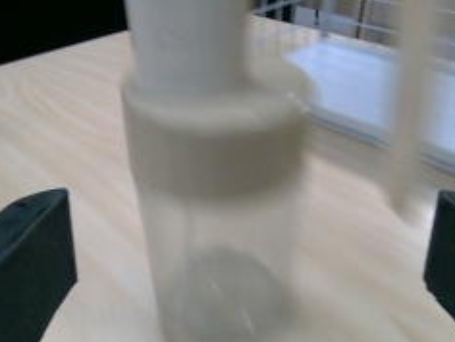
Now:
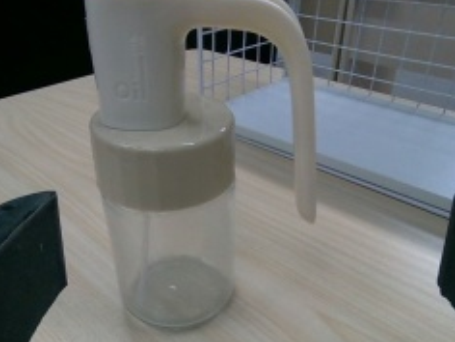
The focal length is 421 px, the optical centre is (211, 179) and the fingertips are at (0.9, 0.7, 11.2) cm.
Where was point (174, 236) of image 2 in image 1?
[223, 230]
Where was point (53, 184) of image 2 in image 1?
[68, 162]
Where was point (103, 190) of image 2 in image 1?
[136, 171]
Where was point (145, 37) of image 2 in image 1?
out of view
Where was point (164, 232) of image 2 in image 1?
[211, 225]
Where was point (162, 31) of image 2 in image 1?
out of view
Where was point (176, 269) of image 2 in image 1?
[223, 271]
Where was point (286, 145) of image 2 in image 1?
[334, 116]
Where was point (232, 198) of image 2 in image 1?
[293, 183]
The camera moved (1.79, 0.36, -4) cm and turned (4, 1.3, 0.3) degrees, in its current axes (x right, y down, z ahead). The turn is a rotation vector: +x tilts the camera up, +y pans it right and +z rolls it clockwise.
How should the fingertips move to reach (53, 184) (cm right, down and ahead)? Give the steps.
Match in image 1: (68, 162)
Lens distortion: small
With the camera's turn undone = (68, 162) rotated by (-4, -1.3, -0.3) degrees = (57, 192)
Disparity in y = 192 - 184 = 8 px, too small to triangulate
Depth by eye ≈ 33.1 cm
Right of the camera = (x - centre x) * depth / focal length = (53 - 211) * 33.1 / 421 = -12.4 cm
Down from the camera = (y - centre y) * depth / focal length = (184 - 179) * 33.1 / 421 = 0.4 cm
Offset = (right, down, depth) - fingertips = (-12.4, 0.4, 33.1) - (0.9, 0.7, 11.2) = (-13.3, -0.3, 21.9) cm
Is that point where the fingertips would close? no
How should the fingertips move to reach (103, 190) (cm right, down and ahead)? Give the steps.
Match in image 1: (136, 171)
Lens distortion: small
With the camera's turn undone = (136, 171) rotated by (-4, -1.3, -0.3) degrees = (126, 201)
Disparity in x = 126 - 103 = 23 px
Pixels from centre = 126 - 211 = -85 px
Depth = (focal length * move right - pixels from centre * move ahead) / disparity = (421 * 1.79 - (-85) * (-4)) / 23 = (753.59 - 340) / 23 = 413.59 / 23 = 18.0 cm
Right of the camera = (x - centre x) * depth / focal length = (103 - 211) * 18.0 / 421 = -4.6 cm
Down from the camera = (y - centre y) * depth / focal length = (190 - 179) * 18.0 / 421 = 0.5 cm
Offset = (right, down, depth) - fingertips = (-4.6, 0.5, 18.0) - (0.9, 0.7, 11.2) = (-5.5, -0.2, 6.8) cm
Is that point where the fingertips would close? no
